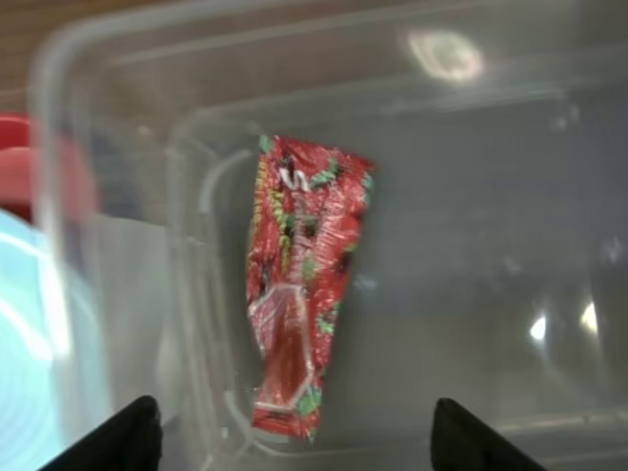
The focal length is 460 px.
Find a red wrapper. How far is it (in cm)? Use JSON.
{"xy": [314, 180], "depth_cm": 19.9}
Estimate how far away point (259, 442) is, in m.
0.23
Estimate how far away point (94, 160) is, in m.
0.14
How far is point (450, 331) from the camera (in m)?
0.22
